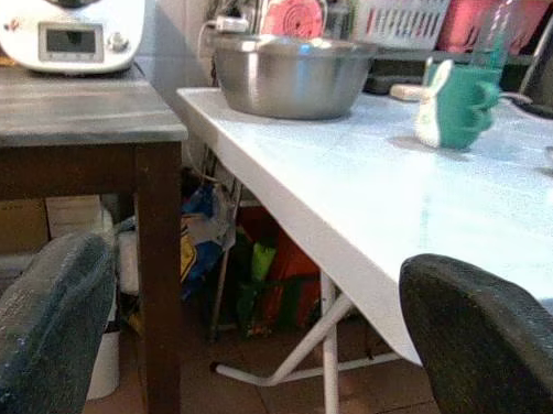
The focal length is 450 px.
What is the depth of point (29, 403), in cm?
6.2
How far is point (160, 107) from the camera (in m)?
0.677
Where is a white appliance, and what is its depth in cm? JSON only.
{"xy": [83, 26], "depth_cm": 85.9}
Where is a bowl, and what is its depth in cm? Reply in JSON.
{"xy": [288, 77], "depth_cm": 61.9}
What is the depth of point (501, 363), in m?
0.067
